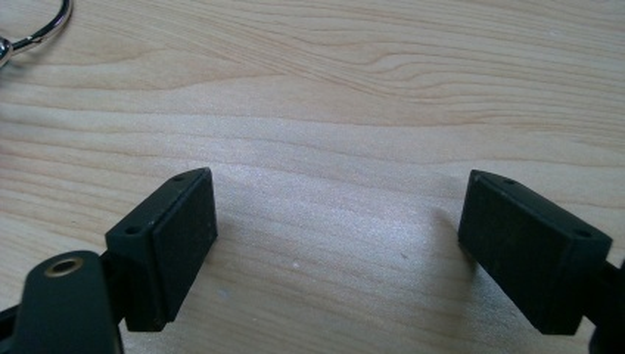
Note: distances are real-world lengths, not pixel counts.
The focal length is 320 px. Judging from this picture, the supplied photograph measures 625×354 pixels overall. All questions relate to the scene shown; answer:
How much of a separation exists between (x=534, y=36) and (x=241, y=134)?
5.36 inches

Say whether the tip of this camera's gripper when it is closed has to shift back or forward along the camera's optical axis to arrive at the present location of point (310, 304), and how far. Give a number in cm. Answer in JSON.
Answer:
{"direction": "back", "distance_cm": 1.9}

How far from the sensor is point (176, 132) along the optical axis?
11.9cm

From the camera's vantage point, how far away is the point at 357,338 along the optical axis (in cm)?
8.9

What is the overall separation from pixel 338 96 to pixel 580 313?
97 mm

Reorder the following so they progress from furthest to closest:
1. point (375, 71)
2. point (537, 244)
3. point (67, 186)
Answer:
1. point (375, 71)
2. point (67, 186)
3. point (537, 244)

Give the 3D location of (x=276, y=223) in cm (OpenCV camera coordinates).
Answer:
(-1.1, 1.5, 10.4)

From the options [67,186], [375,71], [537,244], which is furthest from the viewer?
[375,71]

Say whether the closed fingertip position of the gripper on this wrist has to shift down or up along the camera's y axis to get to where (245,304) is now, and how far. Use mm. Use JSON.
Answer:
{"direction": "down", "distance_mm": 29}

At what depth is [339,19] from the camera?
14.6 cm

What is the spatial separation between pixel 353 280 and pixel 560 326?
5.0 centimetres

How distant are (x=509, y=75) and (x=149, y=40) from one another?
15.5cm

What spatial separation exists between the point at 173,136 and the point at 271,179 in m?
0.04

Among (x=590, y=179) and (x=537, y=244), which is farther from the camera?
(x=590, y=179)

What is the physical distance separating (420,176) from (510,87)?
58mm

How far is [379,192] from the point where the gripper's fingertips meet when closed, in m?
0.01

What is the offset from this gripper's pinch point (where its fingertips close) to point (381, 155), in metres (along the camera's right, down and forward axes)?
(0.016, -0.016, 0.002)

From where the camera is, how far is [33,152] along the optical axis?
0.378 ft

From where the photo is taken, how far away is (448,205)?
106 mm

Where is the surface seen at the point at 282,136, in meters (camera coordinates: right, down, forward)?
(-0.011, -0.015, 0.118)

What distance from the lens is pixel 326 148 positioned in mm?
116

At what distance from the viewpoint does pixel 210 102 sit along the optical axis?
0.12 m

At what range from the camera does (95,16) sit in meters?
0.15

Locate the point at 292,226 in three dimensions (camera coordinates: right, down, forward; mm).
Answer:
(-6, 16, 103)

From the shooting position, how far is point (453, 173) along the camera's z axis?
11.2 cm

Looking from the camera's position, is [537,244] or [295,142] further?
[295,142]

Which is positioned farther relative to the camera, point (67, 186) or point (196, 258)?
point (67, 186)
